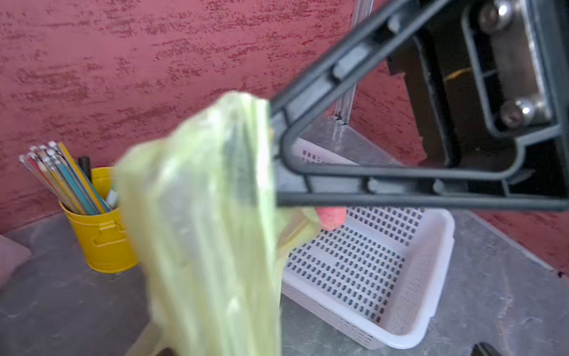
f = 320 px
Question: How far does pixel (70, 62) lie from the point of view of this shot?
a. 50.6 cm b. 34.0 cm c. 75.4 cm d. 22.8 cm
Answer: a.

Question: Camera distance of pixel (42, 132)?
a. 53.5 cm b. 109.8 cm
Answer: a.

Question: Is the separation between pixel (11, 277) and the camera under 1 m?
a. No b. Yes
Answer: b.

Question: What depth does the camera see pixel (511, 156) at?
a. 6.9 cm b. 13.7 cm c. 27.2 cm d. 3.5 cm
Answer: a.

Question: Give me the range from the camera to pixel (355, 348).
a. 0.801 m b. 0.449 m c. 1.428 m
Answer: b.

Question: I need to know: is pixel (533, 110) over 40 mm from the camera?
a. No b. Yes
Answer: b.

